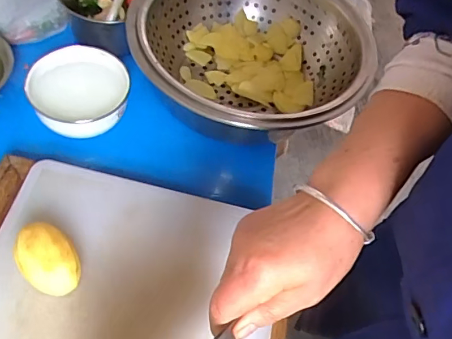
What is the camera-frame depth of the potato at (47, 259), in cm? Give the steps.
Opposite edges: (47, 222), (47, 295)
Actual size across the line of sight ≈ 7.5 cm
Apparent size = 295 − 222 = 73 px
Focal length ≈ 440 px
Depth = focal length × actual size / apparent size = 440 × 7.5 / 73 = 45.2 cm
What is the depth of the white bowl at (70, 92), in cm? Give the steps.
Opposite edges: (23, 89), (130, 89)
Actual size across the line of sight ≈ 15.2 cm
Apparent size = 130 − 23 = 107 px
Depth = focal length × actual size / apparent size = 440 × 15.2 / 107 = 62.5 cm
